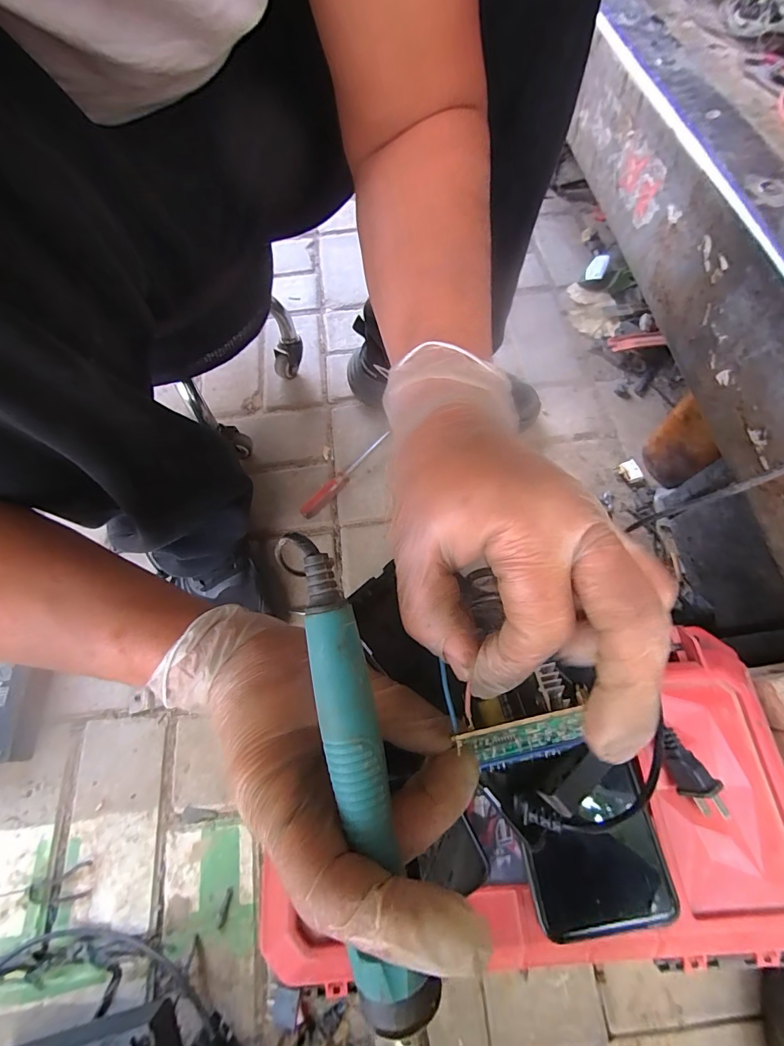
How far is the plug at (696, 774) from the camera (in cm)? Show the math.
Edges: (662, 742), (728, 815)
True size parallel to the image plane ≈ 6.3 cm
Size in the image = √((728 − 662)² + (815 − 742)²) = 98 px
Focal length ≈ 410 px
Depth = focal length × true size / size in the image = 410 × 6.3 / 98 = 26.4 cm
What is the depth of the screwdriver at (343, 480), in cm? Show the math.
Edges: (303, 517), (388, 432)
True size parallel to the image plane ≈ 16.3 cm
Size in the image = √((388 − 303)² + (517 − 432)²) = 120 px
Depth = focal length × true size / size in the image = 410 × 16.3 / 120 = 55.7 cm
